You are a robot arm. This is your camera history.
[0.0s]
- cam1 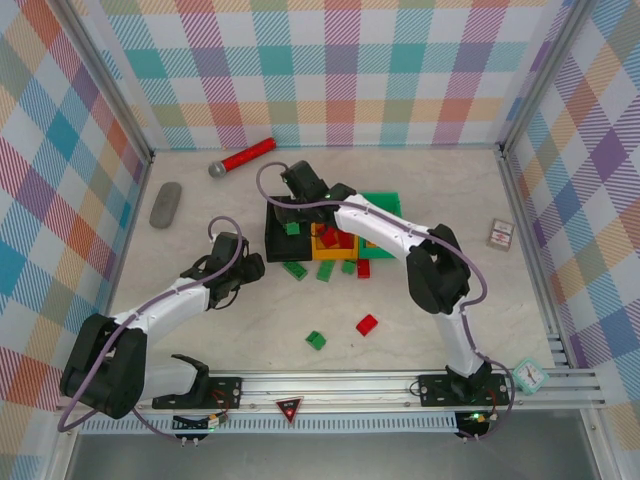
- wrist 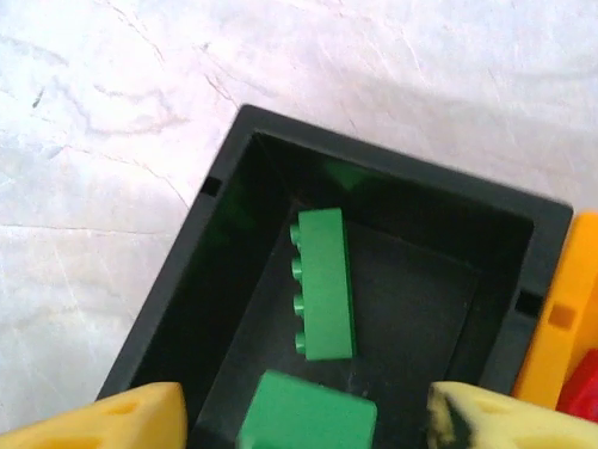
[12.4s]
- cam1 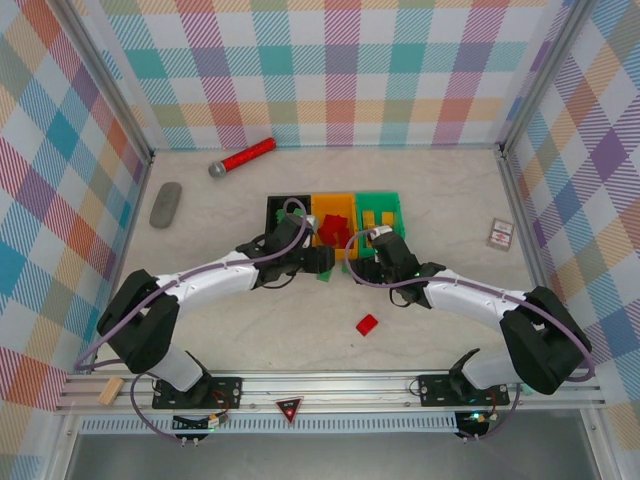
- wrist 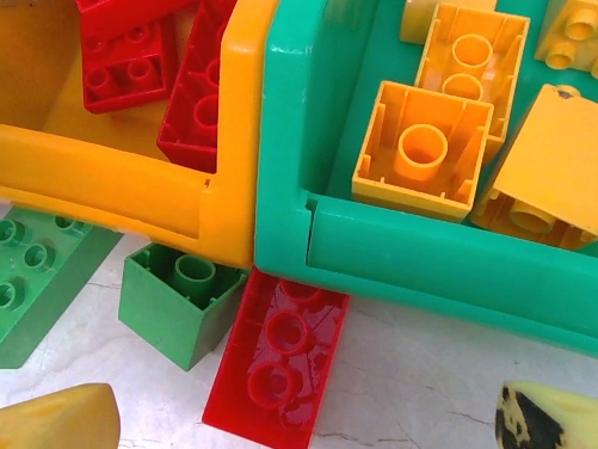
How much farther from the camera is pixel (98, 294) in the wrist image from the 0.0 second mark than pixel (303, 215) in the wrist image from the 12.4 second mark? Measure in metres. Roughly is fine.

0.13 m

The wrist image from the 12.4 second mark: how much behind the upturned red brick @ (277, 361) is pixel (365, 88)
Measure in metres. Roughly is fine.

0.04 m

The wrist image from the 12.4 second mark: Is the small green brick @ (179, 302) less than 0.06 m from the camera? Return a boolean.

false

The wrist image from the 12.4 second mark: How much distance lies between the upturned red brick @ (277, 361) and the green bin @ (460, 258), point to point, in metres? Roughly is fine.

0.06 m

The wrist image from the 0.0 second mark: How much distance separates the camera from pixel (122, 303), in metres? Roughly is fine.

0.25 m

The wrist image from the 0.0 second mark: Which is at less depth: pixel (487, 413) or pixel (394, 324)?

pixel (487, 413)

